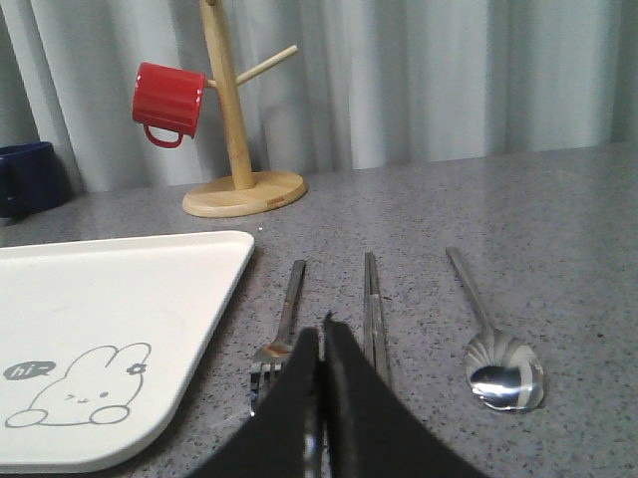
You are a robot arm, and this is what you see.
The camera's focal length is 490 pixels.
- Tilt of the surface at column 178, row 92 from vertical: 16°
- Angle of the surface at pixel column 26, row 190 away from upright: 2°
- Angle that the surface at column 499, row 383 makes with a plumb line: 87°
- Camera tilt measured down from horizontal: 23°
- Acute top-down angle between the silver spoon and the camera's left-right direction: 84°
